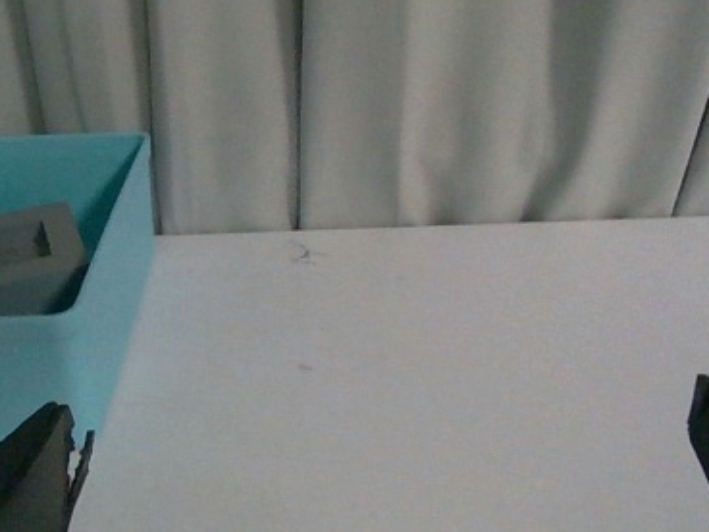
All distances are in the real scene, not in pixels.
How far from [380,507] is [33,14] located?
40.0 centimetres

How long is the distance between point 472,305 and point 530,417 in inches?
4.50

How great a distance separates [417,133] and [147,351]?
26.6 cm

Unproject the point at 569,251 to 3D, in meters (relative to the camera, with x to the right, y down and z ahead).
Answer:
(0.172, -0.012, 0.634)

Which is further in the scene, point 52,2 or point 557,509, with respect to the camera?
point 52,2

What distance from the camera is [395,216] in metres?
0.65

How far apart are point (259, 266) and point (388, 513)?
0.25m

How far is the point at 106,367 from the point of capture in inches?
17.87

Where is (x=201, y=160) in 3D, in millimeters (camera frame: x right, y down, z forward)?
(-121, -83, 598)

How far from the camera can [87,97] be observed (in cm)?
55.0

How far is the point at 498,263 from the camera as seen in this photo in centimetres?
61.8

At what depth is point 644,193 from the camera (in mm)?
661

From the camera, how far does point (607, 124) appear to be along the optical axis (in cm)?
61.5

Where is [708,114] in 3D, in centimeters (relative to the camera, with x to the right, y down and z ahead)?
(28.0, -12.1, 62.8)

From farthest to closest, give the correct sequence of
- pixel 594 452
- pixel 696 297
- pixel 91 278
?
pixel 696 297, pixel 594 452, pixel 91 278

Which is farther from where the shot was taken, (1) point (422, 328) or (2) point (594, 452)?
(1) point (422, 328)

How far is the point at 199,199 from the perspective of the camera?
621 millimetres

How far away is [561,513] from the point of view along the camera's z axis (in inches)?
16.46

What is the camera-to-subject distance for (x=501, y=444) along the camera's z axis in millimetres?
459

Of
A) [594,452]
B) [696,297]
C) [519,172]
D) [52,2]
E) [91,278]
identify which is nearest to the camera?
[91,278]

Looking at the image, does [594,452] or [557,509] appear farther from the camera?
[594,452]

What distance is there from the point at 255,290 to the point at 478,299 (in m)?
0.17

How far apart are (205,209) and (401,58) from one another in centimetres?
20.2
